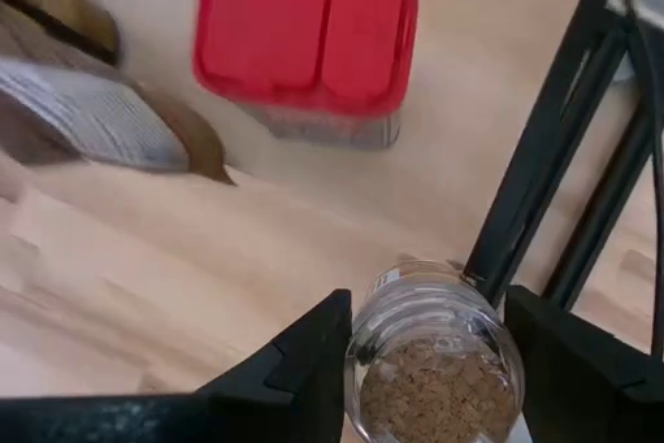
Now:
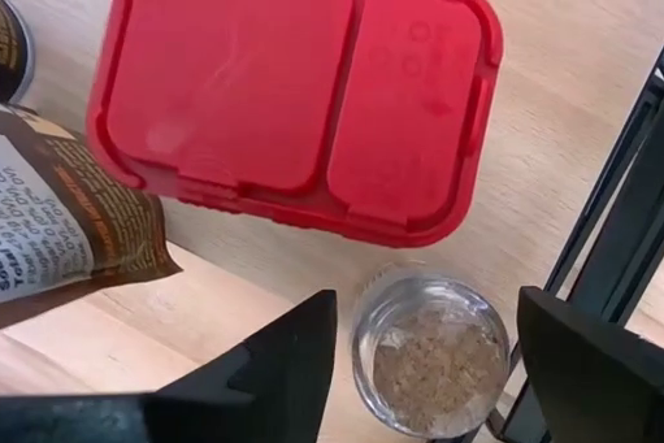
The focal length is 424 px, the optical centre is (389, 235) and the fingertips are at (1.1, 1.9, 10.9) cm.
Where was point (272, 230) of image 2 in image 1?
[300, 153]
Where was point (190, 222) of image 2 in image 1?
[247, 154]
